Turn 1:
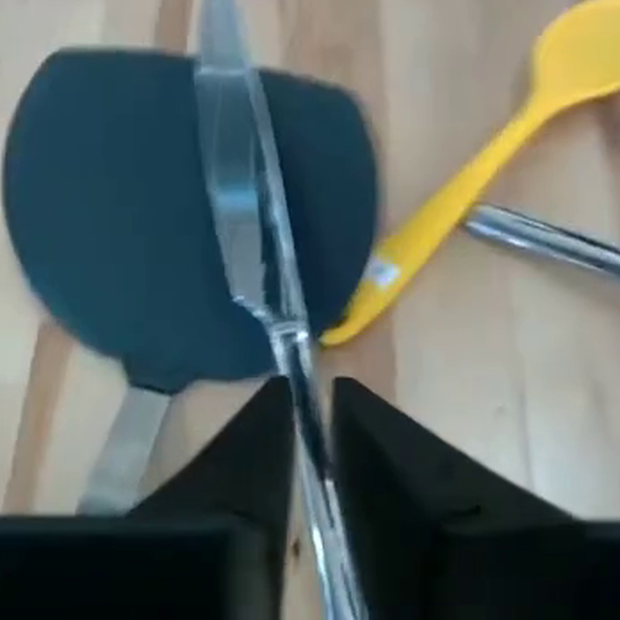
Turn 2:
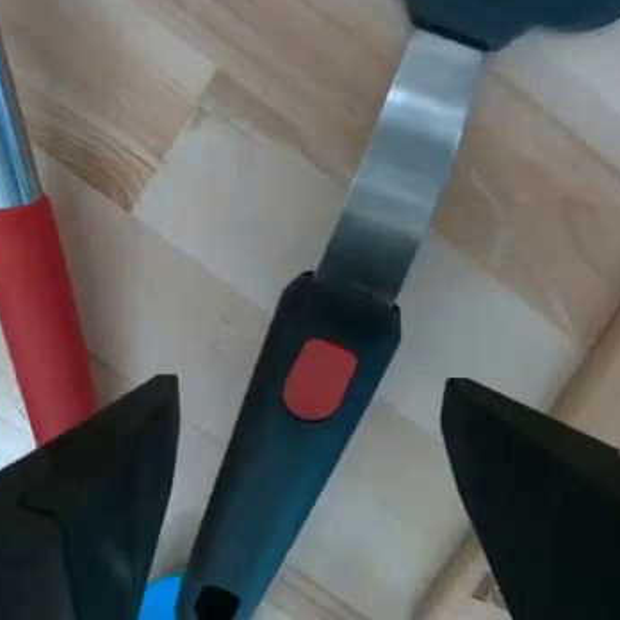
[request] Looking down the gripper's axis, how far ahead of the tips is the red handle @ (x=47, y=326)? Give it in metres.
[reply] 0.040 m.
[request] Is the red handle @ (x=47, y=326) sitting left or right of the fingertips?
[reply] Left.
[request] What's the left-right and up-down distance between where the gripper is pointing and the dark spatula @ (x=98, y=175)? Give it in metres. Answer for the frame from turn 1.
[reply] 0.063 m left and 0.028 m up.
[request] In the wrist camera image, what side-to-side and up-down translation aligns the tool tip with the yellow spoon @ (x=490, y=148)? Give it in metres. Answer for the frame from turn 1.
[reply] 0.078 m right and 0.033 m up.
